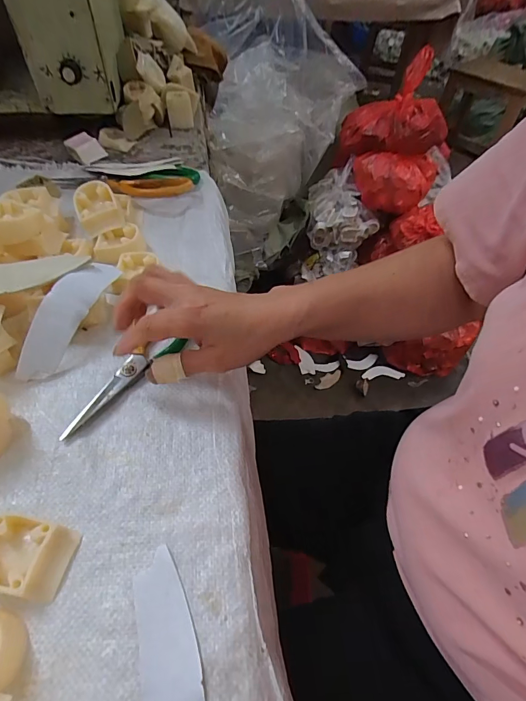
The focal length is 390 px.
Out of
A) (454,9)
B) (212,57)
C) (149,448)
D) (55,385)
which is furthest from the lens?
(454,9)

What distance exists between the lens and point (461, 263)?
316 mm

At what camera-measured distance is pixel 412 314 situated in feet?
1.095

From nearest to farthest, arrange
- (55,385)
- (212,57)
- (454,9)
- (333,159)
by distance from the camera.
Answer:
(55,385), (212,57), (333,159), (454,9)

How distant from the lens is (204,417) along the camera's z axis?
0.320 m

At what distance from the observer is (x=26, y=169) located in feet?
1.818

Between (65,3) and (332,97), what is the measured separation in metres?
0.945

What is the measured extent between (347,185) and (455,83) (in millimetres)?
1037

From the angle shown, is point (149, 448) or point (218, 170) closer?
point (149, 448)

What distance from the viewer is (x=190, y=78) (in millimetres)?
666

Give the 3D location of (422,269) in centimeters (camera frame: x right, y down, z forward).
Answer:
(12.9, -6.3, 33.4)

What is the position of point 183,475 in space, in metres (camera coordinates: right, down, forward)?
(-0.061, 0.097, 0.286)

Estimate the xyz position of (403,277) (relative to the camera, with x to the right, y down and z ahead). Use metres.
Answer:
(0.114, -0.057, 0.333)

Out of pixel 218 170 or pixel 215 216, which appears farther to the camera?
pixel 218 170

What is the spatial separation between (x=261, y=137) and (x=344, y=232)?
1.106ft

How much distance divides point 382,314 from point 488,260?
80mm

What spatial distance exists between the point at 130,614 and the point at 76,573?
0.047 m

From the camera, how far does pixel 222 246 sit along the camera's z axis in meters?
0.468

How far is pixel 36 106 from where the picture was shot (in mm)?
579

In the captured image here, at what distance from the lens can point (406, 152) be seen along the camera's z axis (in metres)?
1.143

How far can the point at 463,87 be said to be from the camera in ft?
5.955

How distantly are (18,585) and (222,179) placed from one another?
0.981m
